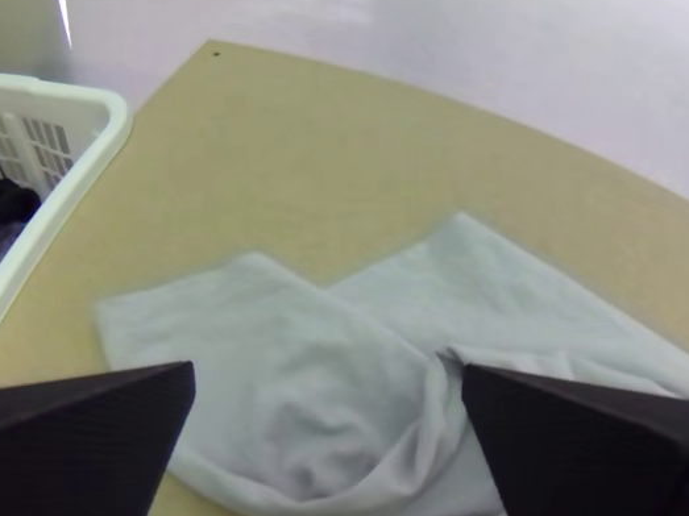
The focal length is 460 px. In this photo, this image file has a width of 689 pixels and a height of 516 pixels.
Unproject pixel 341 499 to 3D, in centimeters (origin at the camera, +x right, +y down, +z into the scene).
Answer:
(0.0, 10.7, 18.1)

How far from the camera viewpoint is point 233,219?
30.3 centimetres

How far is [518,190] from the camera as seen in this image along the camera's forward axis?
0.357 metres

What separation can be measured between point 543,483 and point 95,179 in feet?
1.126

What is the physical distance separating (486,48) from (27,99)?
509 mm

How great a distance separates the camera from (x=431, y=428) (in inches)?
8.25

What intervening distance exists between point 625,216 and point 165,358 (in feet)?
1.294

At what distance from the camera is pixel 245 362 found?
0.811ft

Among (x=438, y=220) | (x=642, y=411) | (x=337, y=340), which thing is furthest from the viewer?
(x=438, y=220)

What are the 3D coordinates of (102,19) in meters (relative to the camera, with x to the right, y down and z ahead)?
(-0.380, -0.381, 0.573)

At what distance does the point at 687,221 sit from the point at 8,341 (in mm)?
601

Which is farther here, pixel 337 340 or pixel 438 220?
pixel 438 220

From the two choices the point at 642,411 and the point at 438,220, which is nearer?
the point at 642,411

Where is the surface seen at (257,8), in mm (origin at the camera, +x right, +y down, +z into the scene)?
(-108, -319, 510)

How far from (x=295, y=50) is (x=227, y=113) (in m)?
0.239

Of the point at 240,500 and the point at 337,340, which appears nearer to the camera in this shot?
the point at 240,500

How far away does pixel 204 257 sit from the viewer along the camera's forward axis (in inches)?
11.15

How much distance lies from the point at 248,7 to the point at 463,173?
1.207 feet

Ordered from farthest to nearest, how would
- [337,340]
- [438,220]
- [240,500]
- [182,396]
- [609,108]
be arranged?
[609,108] > [438,220] > [337,340] > [240,500] > [182,396]

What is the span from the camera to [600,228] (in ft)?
1.143

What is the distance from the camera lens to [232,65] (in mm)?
406

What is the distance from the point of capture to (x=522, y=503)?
0.077 metres

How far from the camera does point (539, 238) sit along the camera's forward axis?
1.083 ft
